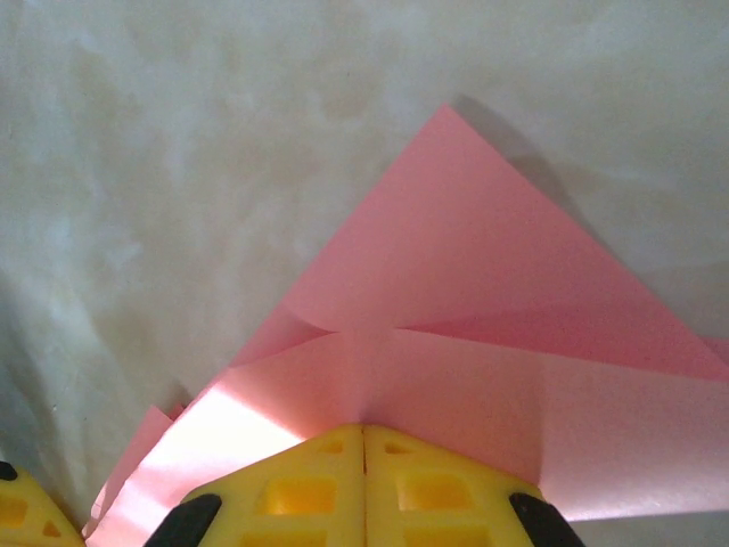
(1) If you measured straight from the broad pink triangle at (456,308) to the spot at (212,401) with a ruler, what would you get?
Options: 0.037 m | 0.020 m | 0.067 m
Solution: 0.067 m
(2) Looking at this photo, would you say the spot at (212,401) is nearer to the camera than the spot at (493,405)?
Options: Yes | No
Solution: No
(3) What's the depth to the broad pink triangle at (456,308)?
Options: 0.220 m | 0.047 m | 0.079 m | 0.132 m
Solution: 0.079 m
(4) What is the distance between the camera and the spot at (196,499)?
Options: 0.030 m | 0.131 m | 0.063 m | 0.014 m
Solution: 0.063 m
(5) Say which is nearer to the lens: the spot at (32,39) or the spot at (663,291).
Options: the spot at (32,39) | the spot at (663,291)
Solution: the spot at (663,291)
